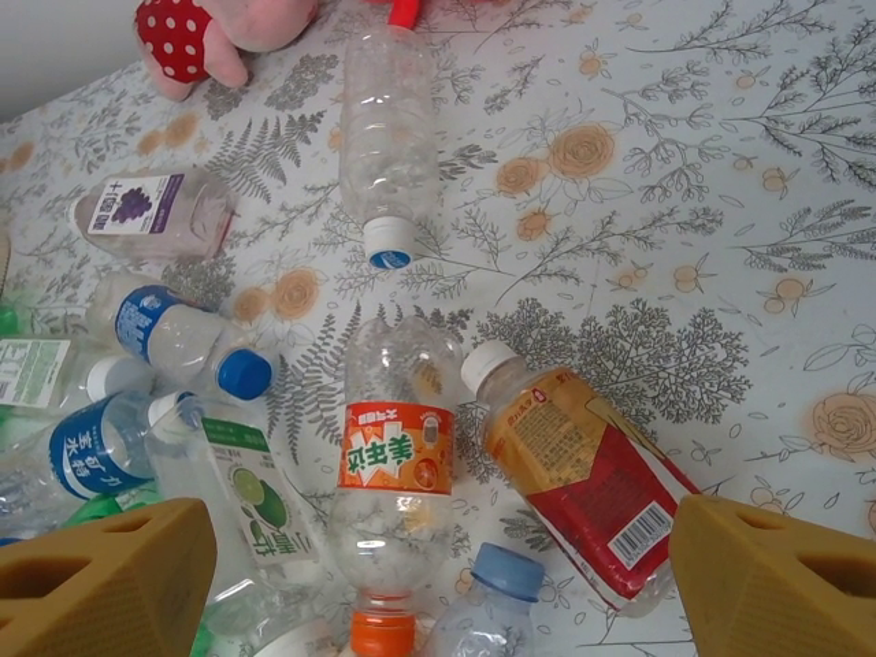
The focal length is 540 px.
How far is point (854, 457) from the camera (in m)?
0.230
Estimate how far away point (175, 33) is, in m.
0.467
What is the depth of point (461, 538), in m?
0.284
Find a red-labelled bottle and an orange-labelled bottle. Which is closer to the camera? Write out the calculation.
Red-labelled bottle: at (589, 479), depth ≈ 21.4 cm
Orange-labelled bottle: at (394, 464), depth ≈ 25.0 cm
Depths: 21.4 < 25.0
Closer to the camera: red-labelled bottle
